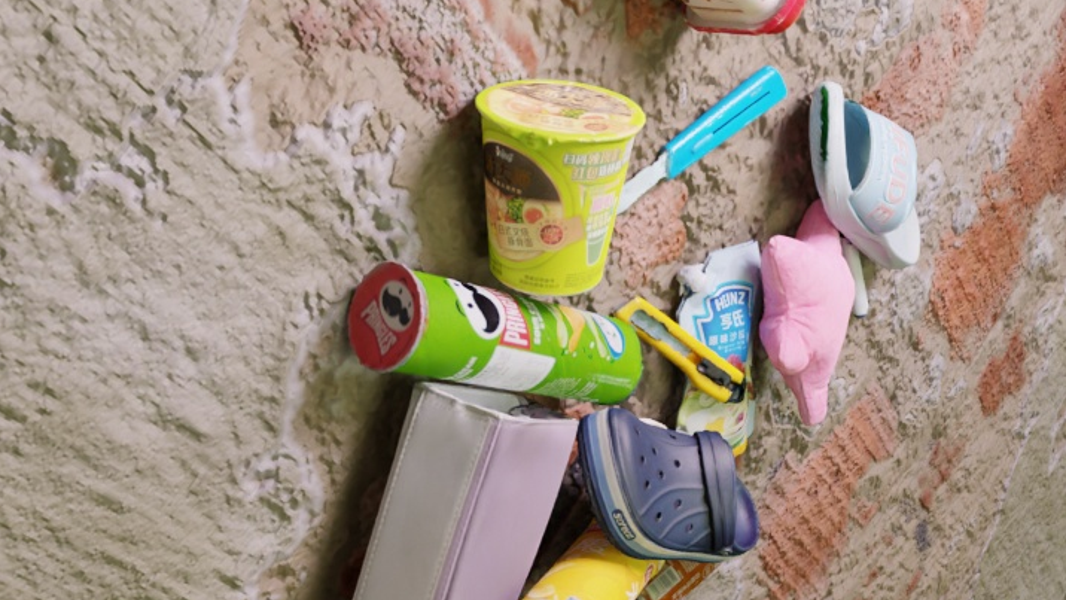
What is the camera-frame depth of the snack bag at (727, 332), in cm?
118.4
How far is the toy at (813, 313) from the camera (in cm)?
119.8
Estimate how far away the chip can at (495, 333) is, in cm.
96.5
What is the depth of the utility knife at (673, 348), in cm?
112.6
